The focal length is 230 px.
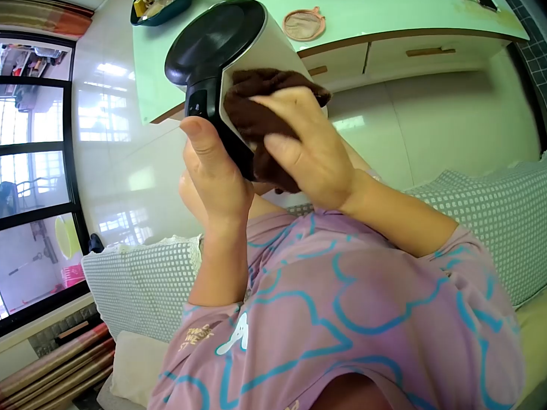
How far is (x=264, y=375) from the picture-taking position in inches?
6.41

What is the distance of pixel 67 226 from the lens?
128.9 centimetres

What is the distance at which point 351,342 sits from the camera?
0.169m

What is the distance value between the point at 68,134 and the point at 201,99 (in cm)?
197.7

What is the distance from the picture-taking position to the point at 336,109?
814 mm

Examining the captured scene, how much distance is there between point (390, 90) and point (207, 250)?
0.886 meters

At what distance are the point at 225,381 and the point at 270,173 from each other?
0.681 ft

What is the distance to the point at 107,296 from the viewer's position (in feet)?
2.658

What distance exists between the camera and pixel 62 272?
1421 millimetres

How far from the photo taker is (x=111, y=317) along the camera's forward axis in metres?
0.841

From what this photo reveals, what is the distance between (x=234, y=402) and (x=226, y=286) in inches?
6.39

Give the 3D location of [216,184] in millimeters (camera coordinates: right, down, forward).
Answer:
(-50, -19, 198)

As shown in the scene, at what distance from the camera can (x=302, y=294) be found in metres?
0.237

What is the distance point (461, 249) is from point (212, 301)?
344mm

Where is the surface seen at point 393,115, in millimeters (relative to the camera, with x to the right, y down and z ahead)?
(473, -348, 757)

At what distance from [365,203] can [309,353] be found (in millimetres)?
162

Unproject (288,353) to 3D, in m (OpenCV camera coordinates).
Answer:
(0.017, 0.135, 0.177)

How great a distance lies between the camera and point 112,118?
3.317 metres
